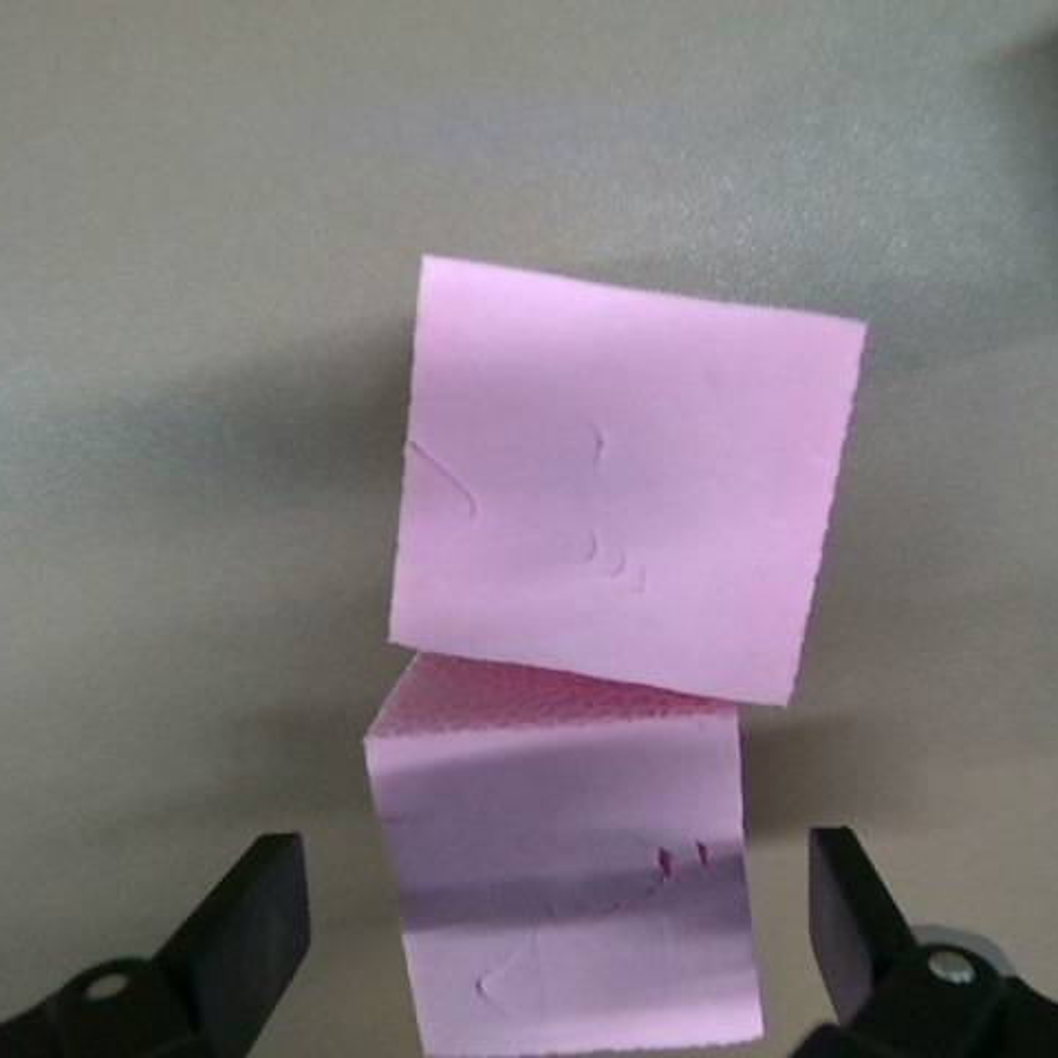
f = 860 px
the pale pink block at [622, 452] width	0.059 metres
